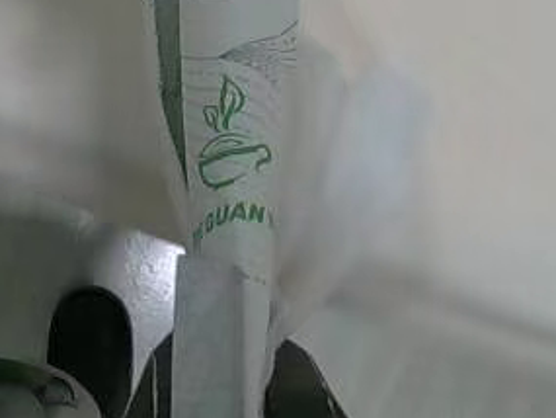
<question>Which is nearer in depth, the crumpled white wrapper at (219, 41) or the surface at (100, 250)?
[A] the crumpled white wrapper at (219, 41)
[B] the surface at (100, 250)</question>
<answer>A</answer>
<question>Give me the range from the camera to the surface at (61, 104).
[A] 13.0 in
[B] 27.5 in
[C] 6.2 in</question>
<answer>C</answer>
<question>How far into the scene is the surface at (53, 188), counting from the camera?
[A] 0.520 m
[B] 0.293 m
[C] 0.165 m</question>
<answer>C</answer>
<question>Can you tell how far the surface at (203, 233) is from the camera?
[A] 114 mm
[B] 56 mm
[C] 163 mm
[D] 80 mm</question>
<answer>D</answer>
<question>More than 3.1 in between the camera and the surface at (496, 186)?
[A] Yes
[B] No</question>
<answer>A</answer>
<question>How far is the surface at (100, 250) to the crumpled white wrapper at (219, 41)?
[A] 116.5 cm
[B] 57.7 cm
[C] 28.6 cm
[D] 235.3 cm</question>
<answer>B</answer>
